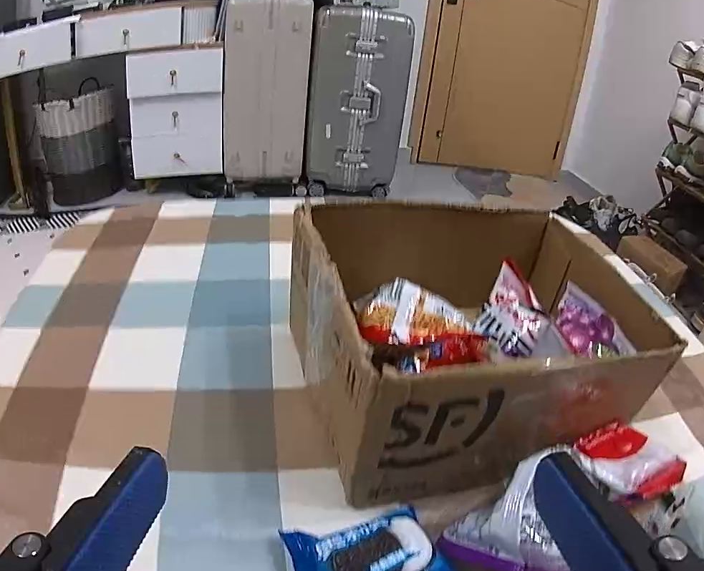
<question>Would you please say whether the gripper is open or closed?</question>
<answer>It is open.</answer>
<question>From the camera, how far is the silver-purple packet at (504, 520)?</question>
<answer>212mm</answer>
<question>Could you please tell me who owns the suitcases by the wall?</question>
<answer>The photo can't show that.</answer>
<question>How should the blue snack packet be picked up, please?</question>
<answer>Grip it gently so that the contents aren't crushed and the wrapper doesn't tear.</answer>
